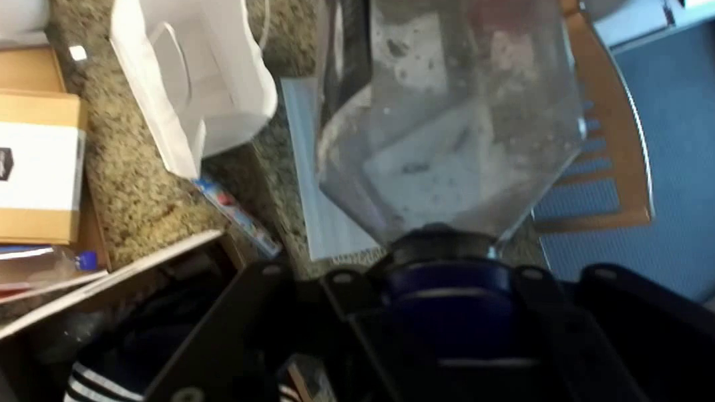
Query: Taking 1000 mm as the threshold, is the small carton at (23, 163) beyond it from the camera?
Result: nope
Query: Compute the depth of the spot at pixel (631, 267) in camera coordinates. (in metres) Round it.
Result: 2.41 m
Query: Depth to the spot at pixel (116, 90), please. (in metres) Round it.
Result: 0.84 m
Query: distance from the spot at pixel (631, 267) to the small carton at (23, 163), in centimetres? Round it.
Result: 252 cm
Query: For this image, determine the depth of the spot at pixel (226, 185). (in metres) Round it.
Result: 0.89 m
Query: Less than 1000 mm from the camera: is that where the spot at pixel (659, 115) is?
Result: nope
